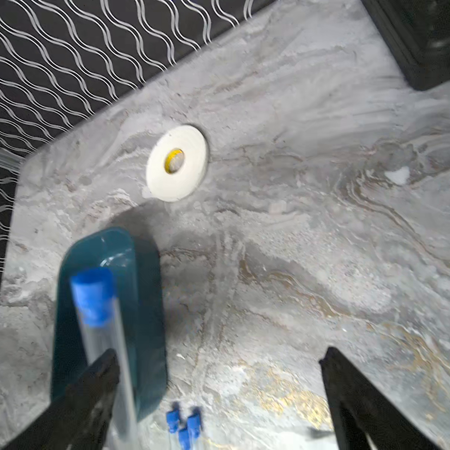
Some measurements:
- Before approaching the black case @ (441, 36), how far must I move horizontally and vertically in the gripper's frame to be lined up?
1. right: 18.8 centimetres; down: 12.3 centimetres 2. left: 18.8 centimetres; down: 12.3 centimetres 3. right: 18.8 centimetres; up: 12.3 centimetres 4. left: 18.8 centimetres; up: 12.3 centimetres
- 3. right: 18.8 centimetres; up: 12.3 centimetres
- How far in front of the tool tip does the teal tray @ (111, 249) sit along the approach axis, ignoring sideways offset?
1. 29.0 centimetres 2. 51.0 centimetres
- 1. 29.0 centimetres
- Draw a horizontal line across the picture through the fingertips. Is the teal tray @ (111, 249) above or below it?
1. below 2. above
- 2. above
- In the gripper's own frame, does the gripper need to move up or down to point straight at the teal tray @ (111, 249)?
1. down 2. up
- 1. down
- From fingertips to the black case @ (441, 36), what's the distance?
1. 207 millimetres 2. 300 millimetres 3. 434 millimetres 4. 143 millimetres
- 2. 300 millimetres
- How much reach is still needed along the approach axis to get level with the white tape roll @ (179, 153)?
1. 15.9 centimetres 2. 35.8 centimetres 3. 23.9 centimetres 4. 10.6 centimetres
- 2. 35.8 centimetres
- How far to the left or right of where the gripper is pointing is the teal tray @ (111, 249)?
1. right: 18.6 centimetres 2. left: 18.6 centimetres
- 2. left: 18.6 centimetres
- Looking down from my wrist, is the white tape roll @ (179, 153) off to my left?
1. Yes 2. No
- 1. Yes
